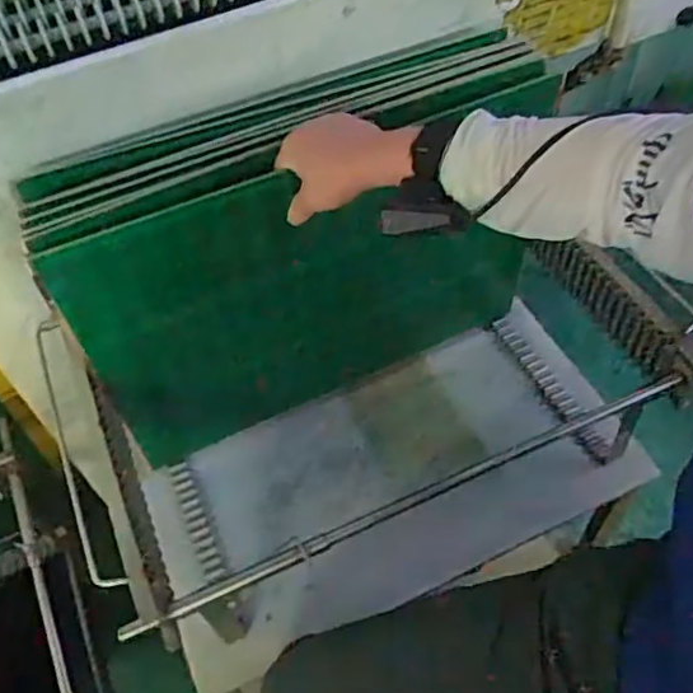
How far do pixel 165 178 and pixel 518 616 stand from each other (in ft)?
1.684

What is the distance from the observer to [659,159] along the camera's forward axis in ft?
1.560

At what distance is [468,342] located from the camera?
1054 mm

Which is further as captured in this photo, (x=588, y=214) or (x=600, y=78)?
(x=600, y=78)

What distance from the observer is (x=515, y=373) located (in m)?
1.026

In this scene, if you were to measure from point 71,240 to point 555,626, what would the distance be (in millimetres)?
542

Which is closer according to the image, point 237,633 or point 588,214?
point 588,214

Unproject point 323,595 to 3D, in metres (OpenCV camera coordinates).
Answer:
(-0.028, 0.291, 0.875)

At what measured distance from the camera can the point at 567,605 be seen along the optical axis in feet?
2.163

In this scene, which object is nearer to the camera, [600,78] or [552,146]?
[552,146]

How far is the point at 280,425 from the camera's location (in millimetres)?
993

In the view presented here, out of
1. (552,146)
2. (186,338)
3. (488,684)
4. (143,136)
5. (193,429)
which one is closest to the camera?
(552,146)

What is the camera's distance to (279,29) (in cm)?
75.0

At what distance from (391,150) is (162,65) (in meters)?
0.267

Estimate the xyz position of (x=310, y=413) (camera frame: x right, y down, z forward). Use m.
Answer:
(-0.049, 0.091, 1.000)

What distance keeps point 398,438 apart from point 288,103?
0.466m

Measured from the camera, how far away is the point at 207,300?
2.595 ft

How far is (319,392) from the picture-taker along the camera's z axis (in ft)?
3.306

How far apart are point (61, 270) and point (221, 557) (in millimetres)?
426

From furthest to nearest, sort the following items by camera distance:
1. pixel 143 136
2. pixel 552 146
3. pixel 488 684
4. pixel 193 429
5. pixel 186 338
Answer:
pixel 193 429, pixel 186 338, pixel 143 136, pixel 488 684, pixel 552 146

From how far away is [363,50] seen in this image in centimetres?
81.5

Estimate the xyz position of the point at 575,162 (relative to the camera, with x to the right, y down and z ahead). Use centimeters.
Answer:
(16.7, -13.6, 53.6)

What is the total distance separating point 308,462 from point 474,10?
599 millimetres
